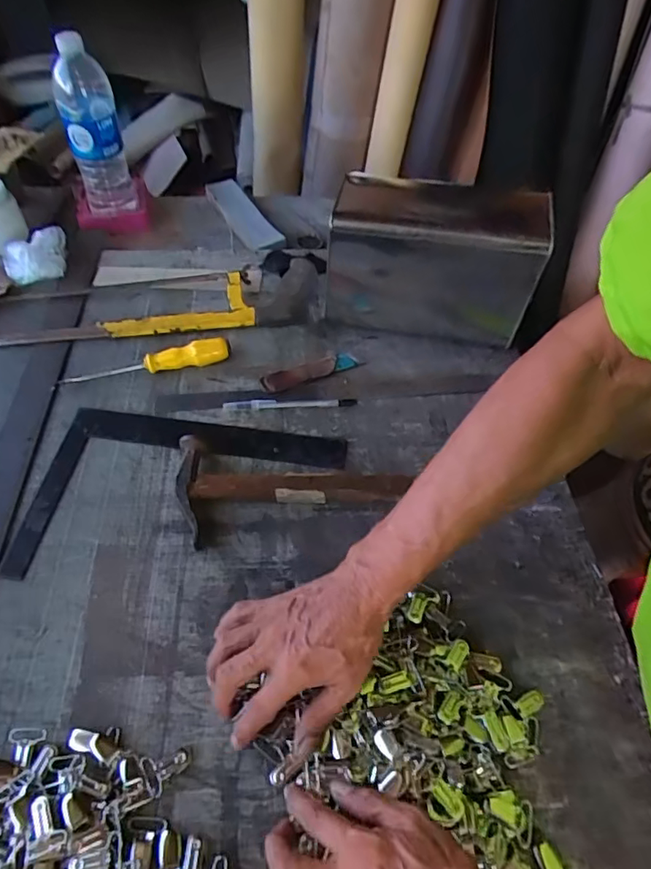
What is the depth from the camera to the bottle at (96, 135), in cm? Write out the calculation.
Edges: (68, 30), (112, 216)
Real size across the line of sight ≈ 27.3 cm
Size in pixels = √((112 - 68)² + (216 - 30)²) = 191 px
Focal length ≈ 540 px
Depth = focal length · real size / size in pixels = 540 · 27.3 / 191 = 77.2 cm
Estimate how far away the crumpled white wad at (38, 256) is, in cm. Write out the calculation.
Edges: (2, 256), (66, 256)
Real size across the line of sight ≈ 9.0 cm
Size in pixels = 66 - 2 = 64 px
Depth = focal length · real size / size in pixels = 540 · 9.0 / 64 = 75.9 cm
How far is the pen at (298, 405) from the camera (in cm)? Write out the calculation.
Edges: (222, 406), (357, 402)
Real size across the line of sight ≈ 15.5 cm
Size in pixels = √((357 - 222)² + (406 - 402)²) = 135 px
Depth = focal length · real size / size in pixels = 540 · 15.5 / 135 = 62.0 cm
